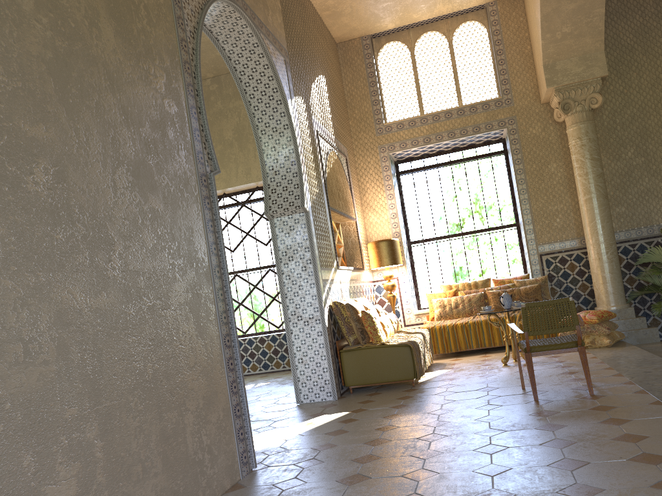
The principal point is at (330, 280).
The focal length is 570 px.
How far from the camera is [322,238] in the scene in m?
10.0

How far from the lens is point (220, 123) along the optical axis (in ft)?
49.9

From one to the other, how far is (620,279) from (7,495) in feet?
39.1

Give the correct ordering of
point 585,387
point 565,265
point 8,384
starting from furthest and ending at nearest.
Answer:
1. point 565,265
2. point 585,387
3. point 8,384

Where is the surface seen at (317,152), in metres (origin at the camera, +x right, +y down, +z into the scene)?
(-0.26, -2.36, 10.63)

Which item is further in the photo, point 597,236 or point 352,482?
point 597,236

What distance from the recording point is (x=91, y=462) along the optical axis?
144 inches

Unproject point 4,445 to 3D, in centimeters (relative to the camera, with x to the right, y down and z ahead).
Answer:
(-173, 88, 304)

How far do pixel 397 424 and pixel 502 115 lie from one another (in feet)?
29.9

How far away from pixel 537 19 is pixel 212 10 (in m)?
7.41

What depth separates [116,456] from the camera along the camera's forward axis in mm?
3886

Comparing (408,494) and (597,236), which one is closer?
(408,494)

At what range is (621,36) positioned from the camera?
12720 millimetres

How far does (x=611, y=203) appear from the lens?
12777mm

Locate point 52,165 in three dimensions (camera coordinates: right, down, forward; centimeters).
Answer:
(-182, -75, 373)

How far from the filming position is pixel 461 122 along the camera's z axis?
1361cm

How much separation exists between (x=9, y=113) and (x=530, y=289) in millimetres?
11125

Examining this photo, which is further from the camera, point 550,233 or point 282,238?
point 550,233

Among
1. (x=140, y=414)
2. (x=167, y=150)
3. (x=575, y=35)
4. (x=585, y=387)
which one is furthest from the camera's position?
(x=575, y=35)

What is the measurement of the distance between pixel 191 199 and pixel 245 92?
4227 millimetres

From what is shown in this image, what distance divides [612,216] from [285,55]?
808 centimetres

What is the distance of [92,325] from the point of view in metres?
3.87

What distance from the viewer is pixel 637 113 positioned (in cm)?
1264
